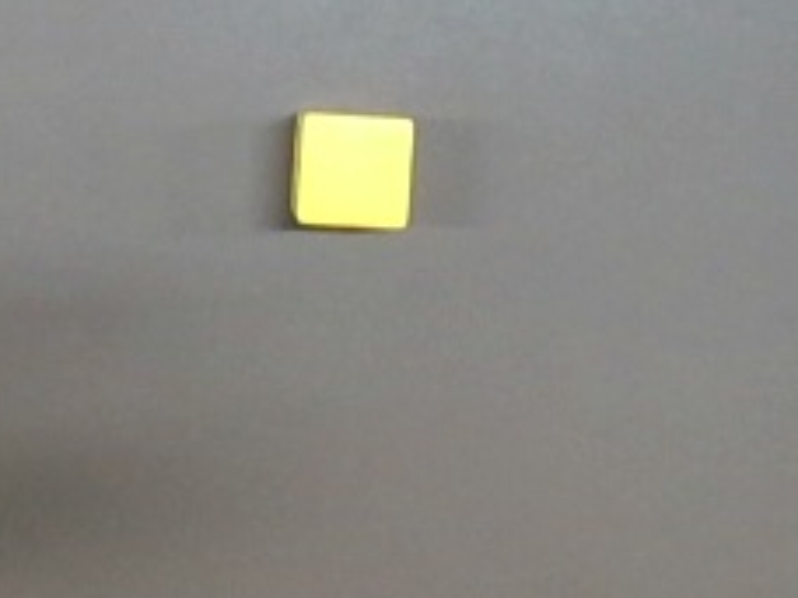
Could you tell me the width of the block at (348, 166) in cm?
Approx. 5.3 cm
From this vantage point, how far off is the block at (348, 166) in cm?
Approx. 61.8 cm
